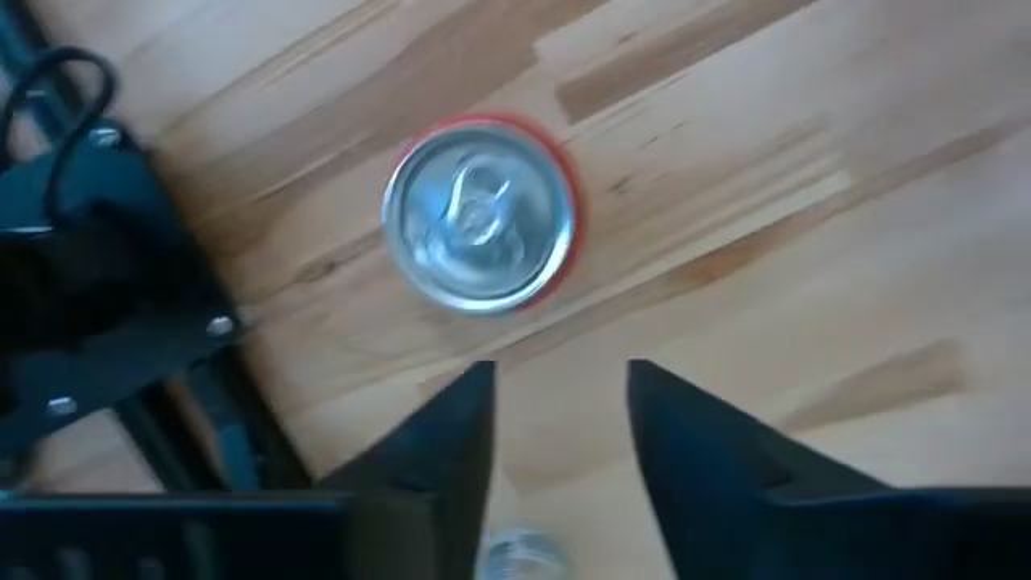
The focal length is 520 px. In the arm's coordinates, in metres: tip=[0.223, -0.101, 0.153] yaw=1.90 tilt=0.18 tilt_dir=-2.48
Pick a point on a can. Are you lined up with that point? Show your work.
Can: at (480, 187)
Going straight down, the gripper lands at: (559, 274)
Offset right in the image ≈ -0.024 m
Offset up in the image ≈ 0.042 m
Image right, in the arm's axes = (cos(yaw), sin(yaw)) = (cos(1.90), sin(1.90)) = (-0.323, 0.946)
Image up, in the arm's axes = (-sin(yaw), cos(yaw)) = (-0.946, -0.323)
Move = offset right × image right + offset up × image up = -0.024 × (-0.323, 0.946) + 0.042 × (-0.946, -0.323) = (-0.032, -0.036) m
New position = tip + move = (0.223, -0.101) + (-0.032, -0.036) = (0.191, -0.137) m
Length of the move = √((-0.032)² + (-0.036)²) = 0.048 m
Lined up (within 0.02 m)? 0.048 ≥ 0.02, so no
